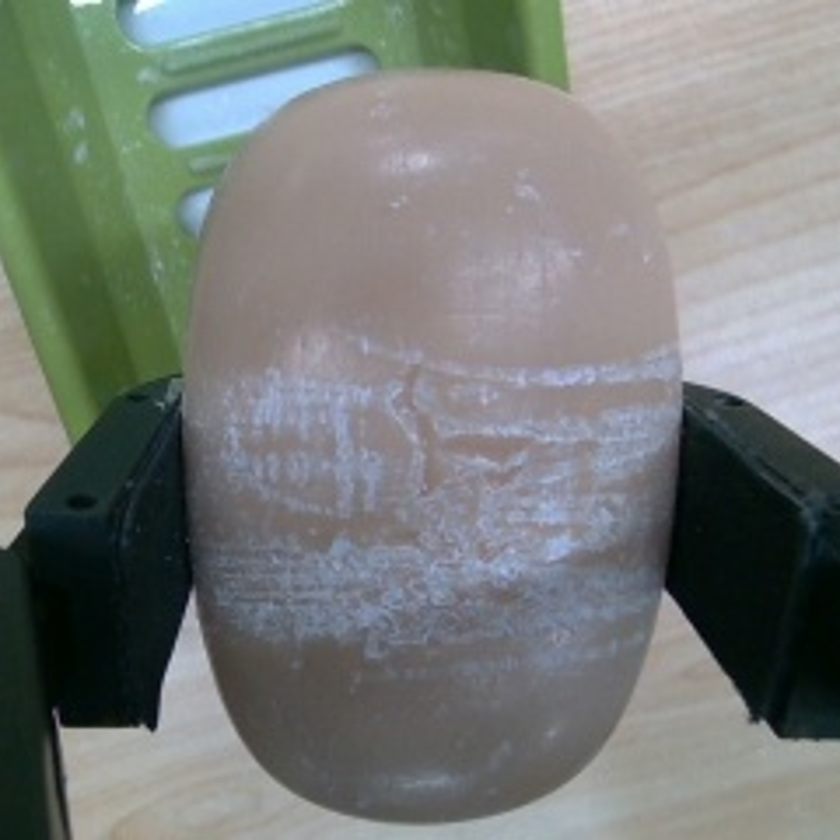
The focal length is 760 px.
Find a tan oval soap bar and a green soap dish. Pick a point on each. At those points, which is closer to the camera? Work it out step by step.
Tan oval soap bar: pixel (432, 411), depth ≈ 6.9 cm
Green soap dish: pixel (106, 96), depth ≈ 13.5 cm
Comparison: 6.9 < 13.5
Closer to the camera: tan oval soap bar
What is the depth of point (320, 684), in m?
0.078
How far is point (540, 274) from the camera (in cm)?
6.9
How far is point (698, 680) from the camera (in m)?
0.204
